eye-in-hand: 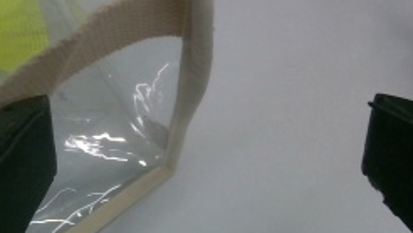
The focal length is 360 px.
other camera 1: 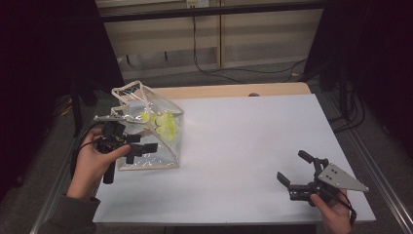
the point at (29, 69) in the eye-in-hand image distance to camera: 7.9cm.
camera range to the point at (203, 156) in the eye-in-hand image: 27.7cm.
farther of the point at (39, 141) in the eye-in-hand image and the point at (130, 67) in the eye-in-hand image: The point at (130, 67) in the eye-in-hand image.
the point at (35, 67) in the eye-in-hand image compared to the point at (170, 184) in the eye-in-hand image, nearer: The point at (35, 67) in the eye-in-hand image.
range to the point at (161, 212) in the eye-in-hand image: 24.7cm.
